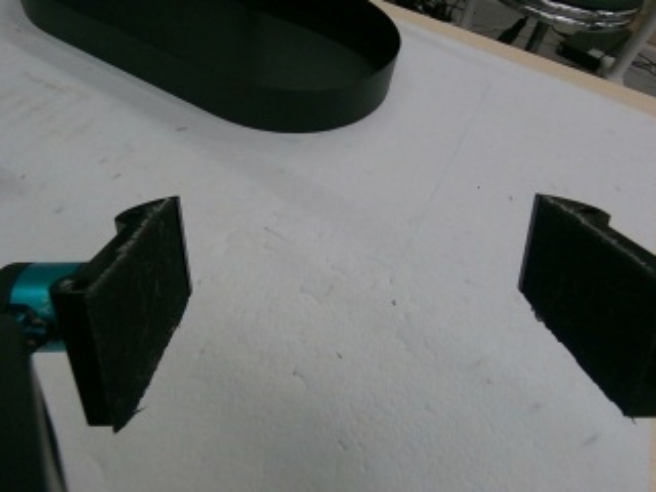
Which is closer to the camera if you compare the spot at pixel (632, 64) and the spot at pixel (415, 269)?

spot at pixel (415, 269)

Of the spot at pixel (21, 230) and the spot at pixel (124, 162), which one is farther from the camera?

spot at pixel (124, 162)

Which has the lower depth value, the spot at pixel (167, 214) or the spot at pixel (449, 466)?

spot at pixel (167, 214)

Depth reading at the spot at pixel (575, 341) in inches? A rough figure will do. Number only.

4

